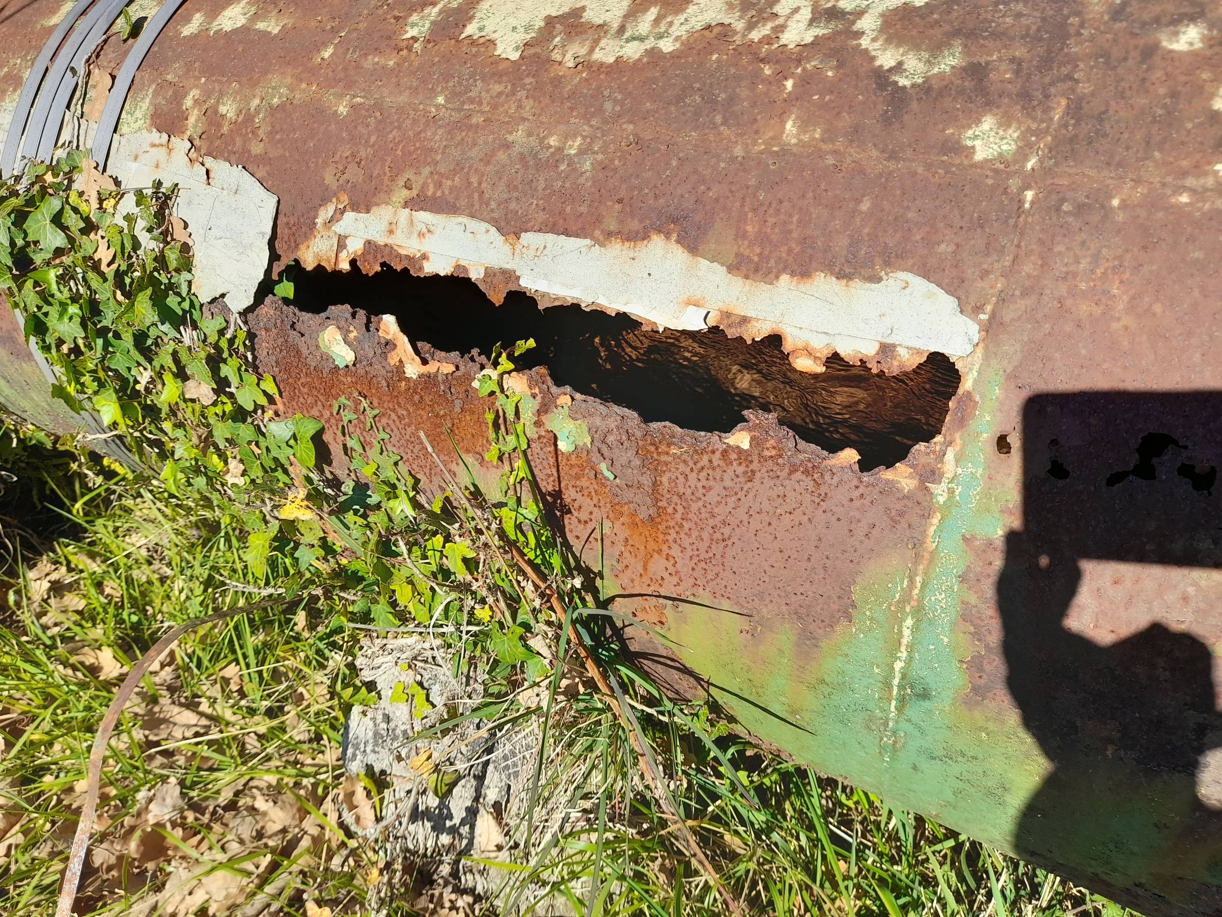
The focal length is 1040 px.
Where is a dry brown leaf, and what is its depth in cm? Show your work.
Location: (172, 723)
Edge pixels: (137, 728), (212, 723)
Size in the image = sqrt((212 - 137)^2 + (728 - 723)^2) = 75 px
Physical size ≈ 6.7 cm
Depth = focal length * physical size / size in the image = 1040 * 6.7 / 75 = 92.9 cm
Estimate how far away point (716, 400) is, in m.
1.09
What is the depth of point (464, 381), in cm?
65.6
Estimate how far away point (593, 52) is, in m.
0.64
